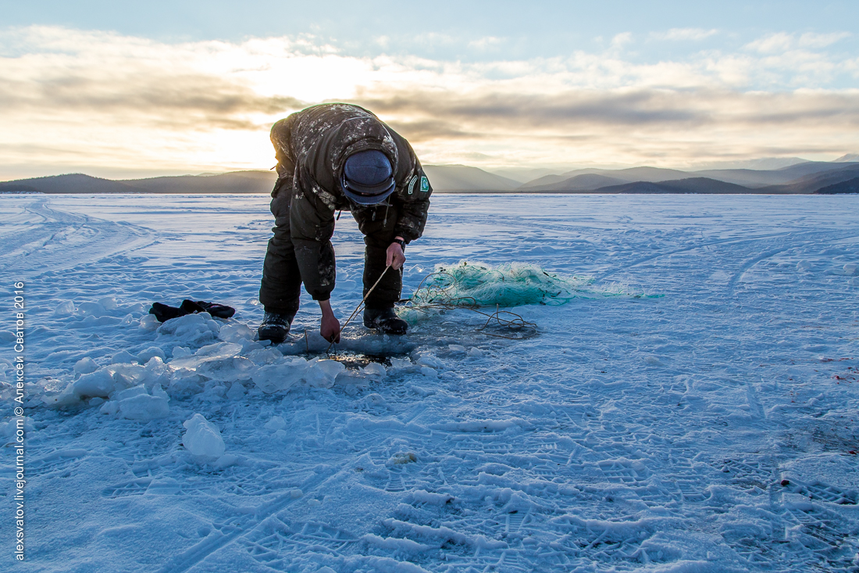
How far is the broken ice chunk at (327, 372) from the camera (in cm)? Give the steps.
Endpoints: (307, 369), (344, 369)
Actual span ≈ 18.3 cm
Apparent span = 344 - 307 = 37 px
Focal length ≈ 460 px
Distance from the camera = focal length · actual span / apparent span = 460 · 18.3 / 37 = 227.5 cm
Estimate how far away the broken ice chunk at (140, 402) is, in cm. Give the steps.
Endpoints: (118, 401), (168, 401)
Actual span ≈ 21.5 cm
Apparent span = 168 - 118 = 50 px
Distance from the camera = focal length · actual span / apparent span = 460 · 21.5 / 50 = 197.8 cm
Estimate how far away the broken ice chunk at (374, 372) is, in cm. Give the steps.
Endpoints: (363, 371), (386, 371)
Actual span ≈ 12.4 cm
Apparent span = 386 - 363 = 23 px
Distance from the camera = focal length · actual span / apparent span = 460 · 12.4 / 23 = 248.0 cm
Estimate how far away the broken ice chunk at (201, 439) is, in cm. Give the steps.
Endpoints: (199, 413), (199, 456)
Actual span ≈ 15.7 cm
Apparent span = 456 - 413 = 43 px
Distance from the camera = focal length · actual span / apparent span = 460 · 15.7 / 43 = 168.0 cm
